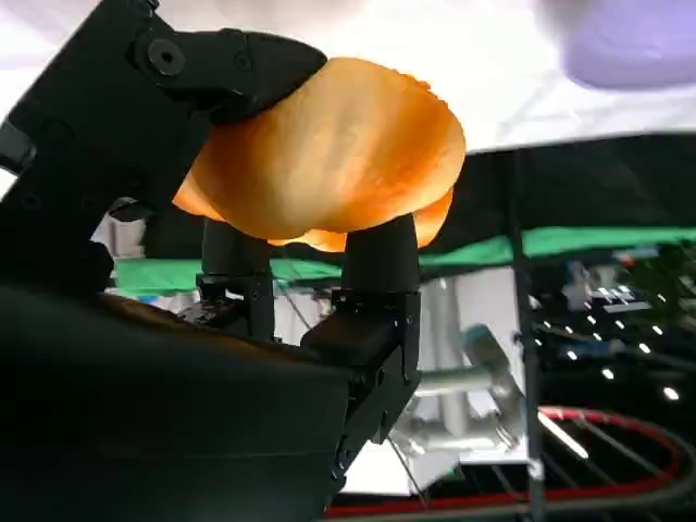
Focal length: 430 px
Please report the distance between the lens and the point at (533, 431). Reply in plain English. I'd say 0.76 m.
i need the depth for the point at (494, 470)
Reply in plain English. 3.19 m from the camera.
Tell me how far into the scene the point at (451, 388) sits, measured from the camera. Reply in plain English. Approximately 1.26 m.
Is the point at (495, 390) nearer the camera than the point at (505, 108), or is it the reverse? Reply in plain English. It's the point at (505, 108).
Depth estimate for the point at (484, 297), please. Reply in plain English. Maybe 1.62 m.
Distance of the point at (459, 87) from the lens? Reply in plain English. I'd estimate 0.29 m.
